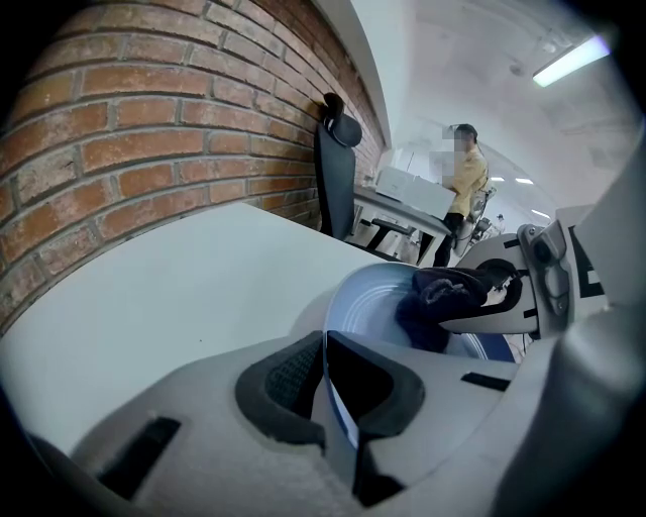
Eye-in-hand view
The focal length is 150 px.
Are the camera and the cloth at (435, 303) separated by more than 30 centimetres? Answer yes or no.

no

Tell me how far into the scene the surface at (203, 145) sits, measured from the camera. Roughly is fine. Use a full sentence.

The surface at (203, 145) has a depth from the camera of 22 centimetres.

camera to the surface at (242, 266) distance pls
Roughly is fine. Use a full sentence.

The estimated depth of the surface at (242, 266) from the camera is 19 centimetres.

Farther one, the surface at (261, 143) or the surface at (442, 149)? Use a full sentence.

From the camera's viewpoint, the farther of the surface at (261, 143) and the surface at (442, 149) is the surface at (442, 149).

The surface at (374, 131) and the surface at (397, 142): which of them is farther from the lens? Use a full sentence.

Measured from the camera, the farther of the surface at (374, 131) and the surface at (397, 142) is the surface at (397, 142).

